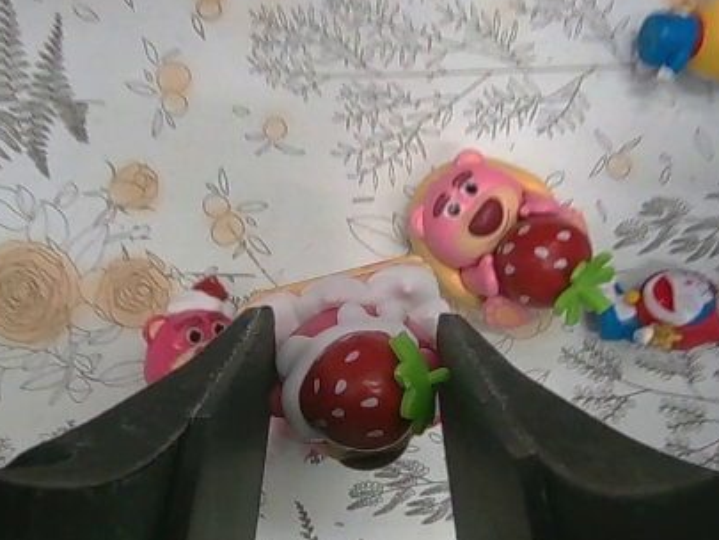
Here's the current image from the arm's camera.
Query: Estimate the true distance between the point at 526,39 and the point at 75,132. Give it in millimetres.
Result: 175 millimetres
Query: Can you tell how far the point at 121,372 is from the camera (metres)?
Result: 0.264 metres
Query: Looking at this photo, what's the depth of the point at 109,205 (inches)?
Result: 10.3 inches
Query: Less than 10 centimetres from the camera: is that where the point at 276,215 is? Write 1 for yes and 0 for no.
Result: 0
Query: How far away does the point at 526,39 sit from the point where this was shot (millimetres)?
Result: 263 millimetres
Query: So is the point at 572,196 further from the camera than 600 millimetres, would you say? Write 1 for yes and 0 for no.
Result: 0
